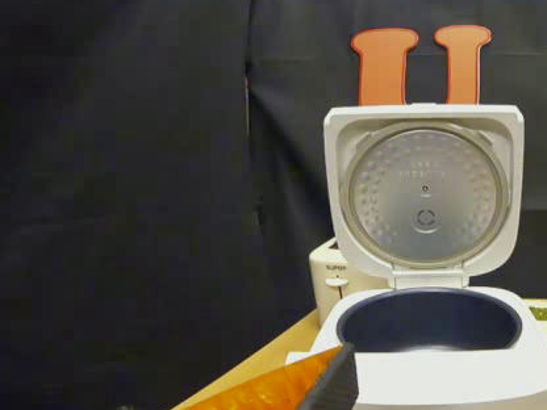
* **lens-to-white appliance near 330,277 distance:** 25.4 inches
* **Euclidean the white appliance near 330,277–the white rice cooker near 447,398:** 16.4 inches
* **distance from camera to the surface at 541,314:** 23.5 inches
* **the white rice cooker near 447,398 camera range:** 9.0 inches
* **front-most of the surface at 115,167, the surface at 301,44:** the surface at 115,167
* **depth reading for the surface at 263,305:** 41.3 inches
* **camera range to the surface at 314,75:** 36.9 inches
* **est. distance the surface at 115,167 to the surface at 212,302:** 15.6 inches
